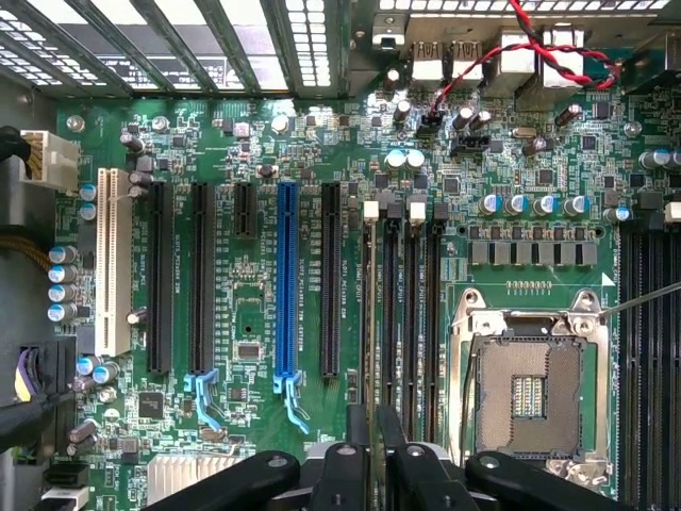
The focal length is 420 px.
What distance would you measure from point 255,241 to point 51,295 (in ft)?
0.32

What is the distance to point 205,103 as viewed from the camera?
0.671 feet

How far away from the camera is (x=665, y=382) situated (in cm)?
19.9

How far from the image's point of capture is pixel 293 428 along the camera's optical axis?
0.666 feet

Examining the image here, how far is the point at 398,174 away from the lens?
204 mm

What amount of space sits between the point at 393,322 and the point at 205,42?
142 mm

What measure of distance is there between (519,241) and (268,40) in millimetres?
142

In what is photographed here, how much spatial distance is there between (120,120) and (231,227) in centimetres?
7.6

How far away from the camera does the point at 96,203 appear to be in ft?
0.65

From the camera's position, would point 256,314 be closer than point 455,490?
No

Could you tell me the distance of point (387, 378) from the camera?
0.20m

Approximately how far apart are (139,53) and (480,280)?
0.18 metres

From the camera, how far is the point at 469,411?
0.20 meters

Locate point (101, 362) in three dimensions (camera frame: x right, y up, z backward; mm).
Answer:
(-116, -50, -202)

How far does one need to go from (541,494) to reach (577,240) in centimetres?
14.7

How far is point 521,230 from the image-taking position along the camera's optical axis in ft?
0.66

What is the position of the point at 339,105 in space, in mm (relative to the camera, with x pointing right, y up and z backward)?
(0, 76, -204)

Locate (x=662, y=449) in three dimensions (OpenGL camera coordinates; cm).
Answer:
(15.5, -9.1, -19.9)

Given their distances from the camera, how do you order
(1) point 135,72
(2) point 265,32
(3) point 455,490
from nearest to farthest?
1. (3) point 455,490
2. (2) point 265,32
3. (1) point 135,72

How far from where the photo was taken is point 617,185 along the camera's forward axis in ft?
0.66

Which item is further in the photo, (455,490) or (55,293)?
(55,293)

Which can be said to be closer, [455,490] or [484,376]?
[455,490]

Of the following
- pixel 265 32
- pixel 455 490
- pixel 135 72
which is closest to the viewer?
pixel 455 490
